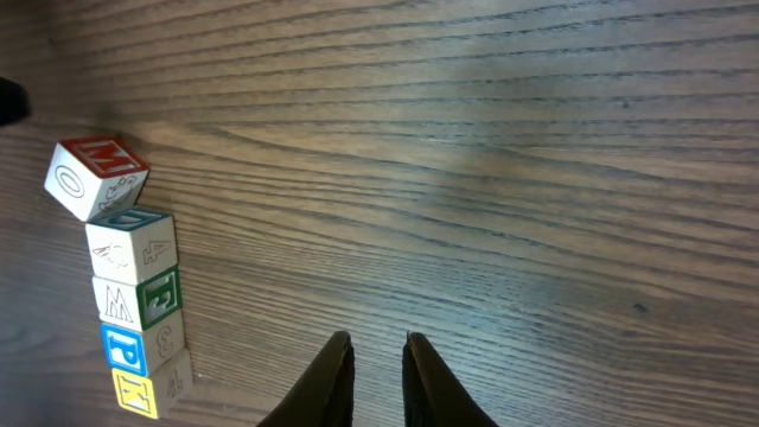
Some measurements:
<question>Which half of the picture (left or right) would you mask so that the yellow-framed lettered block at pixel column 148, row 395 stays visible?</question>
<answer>Right.</answer>
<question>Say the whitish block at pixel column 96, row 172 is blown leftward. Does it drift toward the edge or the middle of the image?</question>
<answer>The edge.</answer>
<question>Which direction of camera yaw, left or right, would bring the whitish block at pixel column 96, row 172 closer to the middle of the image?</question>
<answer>Left.</answer>
